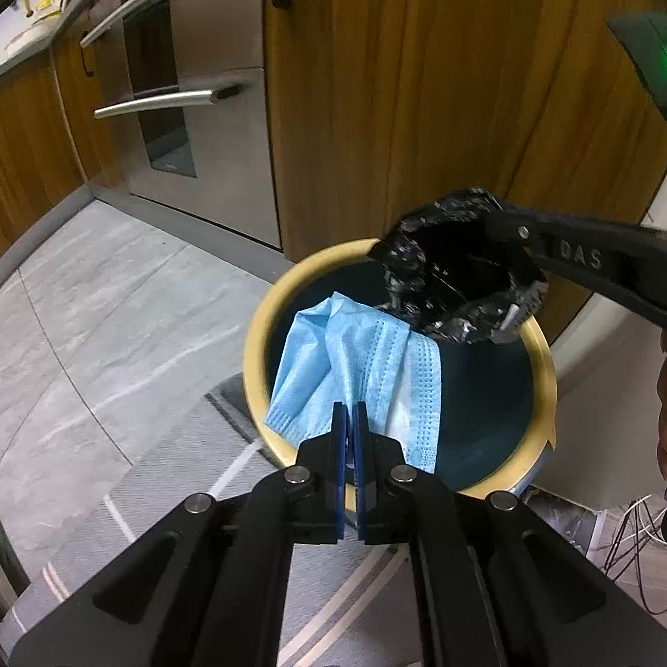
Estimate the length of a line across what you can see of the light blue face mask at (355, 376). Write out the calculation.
Physical span ~ 8.0 cm
Edges: (279, 363), (441, 392)
Span in pixels = sqrt((441 - 279)**2 + (392 - 363)**2) = 165 px
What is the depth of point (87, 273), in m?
0.659
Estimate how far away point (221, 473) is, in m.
0.205
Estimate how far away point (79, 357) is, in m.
0.509
